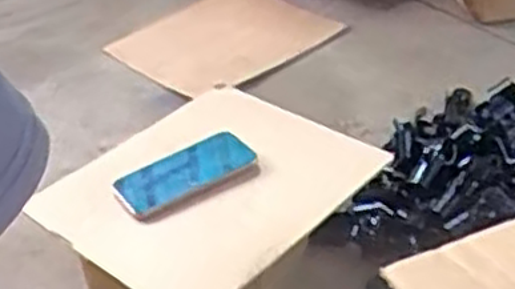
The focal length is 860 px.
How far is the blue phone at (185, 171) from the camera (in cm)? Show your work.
Edge pixels: (121, 205), (248, 146)
True span across the line of sight ~ 15.0 cm
Span in pixels = sqrt((248 - 121)**2 + (205 - 146)**2) = 140 px
Depth = focal length * true span / span in pixels = 860 * 15.0 / 140 = 92.1 cm
